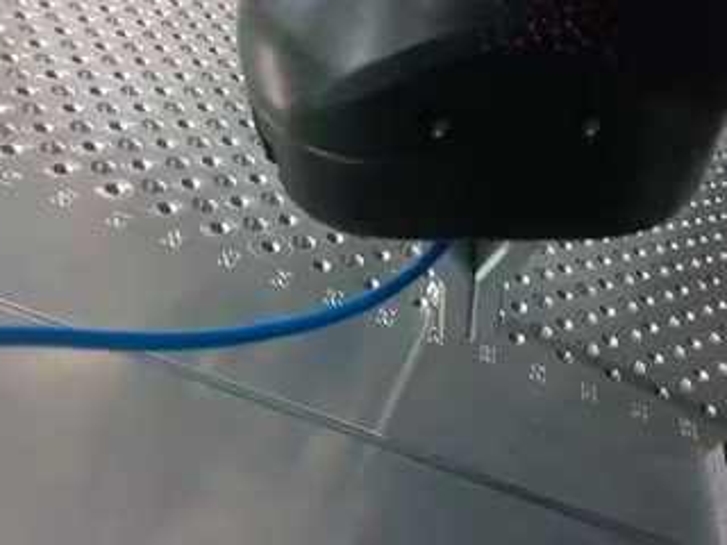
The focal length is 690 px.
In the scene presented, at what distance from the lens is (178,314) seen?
223 mm

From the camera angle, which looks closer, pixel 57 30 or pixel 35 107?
pixel 35 107

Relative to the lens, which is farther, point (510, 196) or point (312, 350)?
point (312, 350)

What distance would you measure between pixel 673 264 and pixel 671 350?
73 mm

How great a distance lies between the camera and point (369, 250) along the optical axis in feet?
0.907

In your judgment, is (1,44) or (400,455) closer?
(400,455)

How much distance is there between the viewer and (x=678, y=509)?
21.5 centimetres

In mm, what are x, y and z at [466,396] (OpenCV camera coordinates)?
(35, 42, 229)

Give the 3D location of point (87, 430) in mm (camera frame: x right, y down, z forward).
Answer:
(-71, 41, 183)

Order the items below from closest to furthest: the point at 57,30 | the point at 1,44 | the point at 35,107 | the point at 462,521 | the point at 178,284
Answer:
the point at 462,521 < the point at 178,284 < the point at 35,107 < the point at 1,44 < the point at 57,30

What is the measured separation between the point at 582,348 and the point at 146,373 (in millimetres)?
161

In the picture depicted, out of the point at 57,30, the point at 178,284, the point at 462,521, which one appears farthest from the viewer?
the point at 57,30

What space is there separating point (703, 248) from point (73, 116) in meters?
0.310

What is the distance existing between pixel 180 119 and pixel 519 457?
206mm

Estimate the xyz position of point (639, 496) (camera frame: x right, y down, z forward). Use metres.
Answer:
(0.089, 0.072, 0.215)

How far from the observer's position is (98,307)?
8.54 inches

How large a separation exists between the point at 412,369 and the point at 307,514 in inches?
2.65

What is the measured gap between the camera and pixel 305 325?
0.741 feet

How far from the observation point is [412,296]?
26.2 centimetres

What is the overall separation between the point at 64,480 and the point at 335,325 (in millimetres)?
97

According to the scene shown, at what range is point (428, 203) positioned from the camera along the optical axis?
0.289ft

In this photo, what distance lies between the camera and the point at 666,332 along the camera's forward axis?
29.0 cm

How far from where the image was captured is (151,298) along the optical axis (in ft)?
0.739
